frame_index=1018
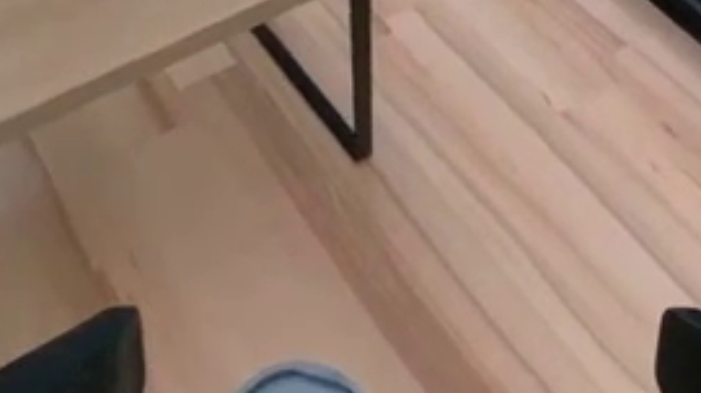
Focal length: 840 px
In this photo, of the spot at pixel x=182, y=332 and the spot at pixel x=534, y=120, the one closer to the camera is the spot at pixel x=182, y=332.
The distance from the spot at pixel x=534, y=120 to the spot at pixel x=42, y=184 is 291 mm.
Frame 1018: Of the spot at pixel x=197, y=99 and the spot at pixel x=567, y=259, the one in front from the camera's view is the spot at pixel x=567, y=259.
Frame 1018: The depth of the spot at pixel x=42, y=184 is 486 mm.
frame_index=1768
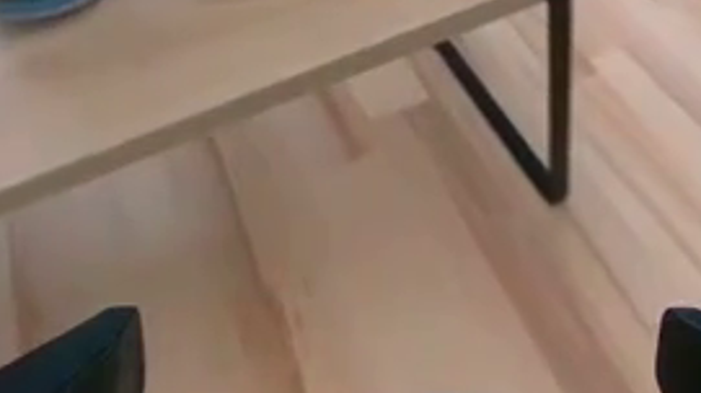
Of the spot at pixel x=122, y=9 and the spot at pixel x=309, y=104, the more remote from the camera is the spot at pixel x=309, y=104.
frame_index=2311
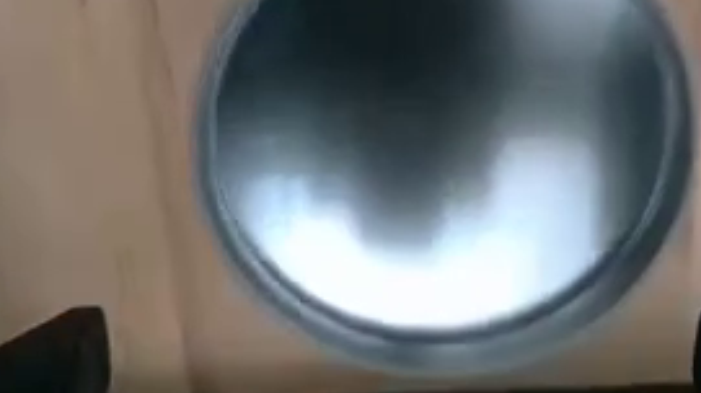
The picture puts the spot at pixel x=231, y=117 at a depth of 201 mm.
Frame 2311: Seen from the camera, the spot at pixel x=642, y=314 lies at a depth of 218 mm.
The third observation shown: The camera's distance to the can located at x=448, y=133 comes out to 201 mm.
